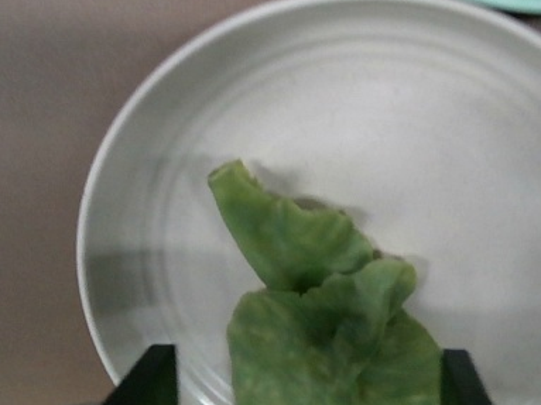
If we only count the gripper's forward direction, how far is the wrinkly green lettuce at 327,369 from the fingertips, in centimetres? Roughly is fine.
Roughly 2 centimetres ahead of the tips.
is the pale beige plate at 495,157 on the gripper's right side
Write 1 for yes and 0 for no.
1
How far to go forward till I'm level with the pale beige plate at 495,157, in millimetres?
23 millimetres ahead.
